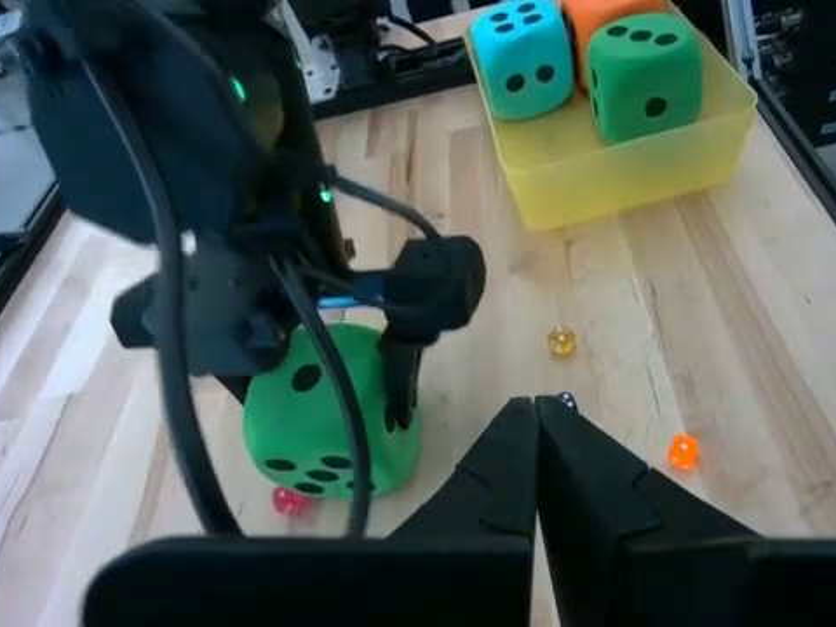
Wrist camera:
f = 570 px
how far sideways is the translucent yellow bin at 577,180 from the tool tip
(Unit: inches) Right 2.2 inches.
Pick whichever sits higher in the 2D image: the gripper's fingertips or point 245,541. The gripper's fingertips.
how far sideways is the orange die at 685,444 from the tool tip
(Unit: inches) Right 3.9 inches.
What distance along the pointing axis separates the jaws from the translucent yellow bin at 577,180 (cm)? 32.7 centimeters.
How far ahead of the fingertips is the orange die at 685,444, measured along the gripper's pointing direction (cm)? 16.9 centimeters.
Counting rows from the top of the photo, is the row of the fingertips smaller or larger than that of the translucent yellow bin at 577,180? Larger.
